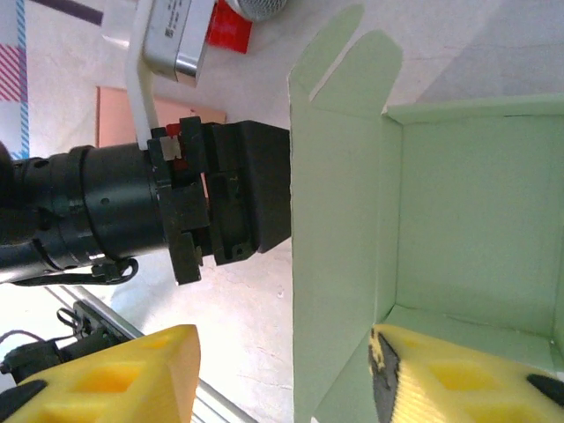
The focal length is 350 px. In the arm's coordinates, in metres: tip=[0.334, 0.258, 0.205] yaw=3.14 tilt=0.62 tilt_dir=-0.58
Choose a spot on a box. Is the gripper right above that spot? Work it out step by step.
Box: at (476, 220)
Going straight down, the gripper lands at: (416, 228)
Error right in the picture ≈ 0.038 m
Error up in the picture ≈ 0.009 m
Picture right, in the arm's axes = (cos(yaw), sin(yaw)) = (cos(3.14), sin(3.14)) = (-1.000, 0.002)
Picture up, in the arm's axes = (-sin(yaw), cos(yaw)) = (-0.002, -1.000)
Move = error right × picture right + error up × picture up = 0.038 × (-1.000, 0.002) + 0.009 × (-0.002, -1.000) = (-0.038, -0.009) m
Goal = tip + move = (0.334, 0.258) + (-0.038, -0.009) = (0.296, 0.249) m
Length of the move = √((-0.038)² + (-0.009)²) = 0.039 m
Lined up (within 0.02 m)? 0.039 ≥ 0.02, so no
